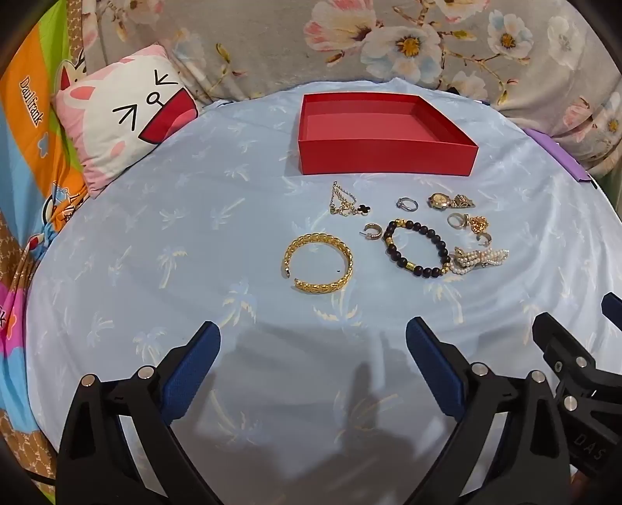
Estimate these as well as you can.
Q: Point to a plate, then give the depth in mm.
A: I can't see the plate here.
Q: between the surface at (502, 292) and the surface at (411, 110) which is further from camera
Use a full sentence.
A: Given the surface at (502, 292) and the surface at (411, 110), the farther one from the lens is the surface at (411, 110).
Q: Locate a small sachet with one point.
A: The camera can't see the small sachet from here.
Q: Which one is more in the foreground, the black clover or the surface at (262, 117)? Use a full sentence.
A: Measured from the camera, the closer of the black clover and the surface at (262, 117) is the black clover.
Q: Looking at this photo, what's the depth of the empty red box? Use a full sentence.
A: The empty red box lies at roughly 266mm from the camera.
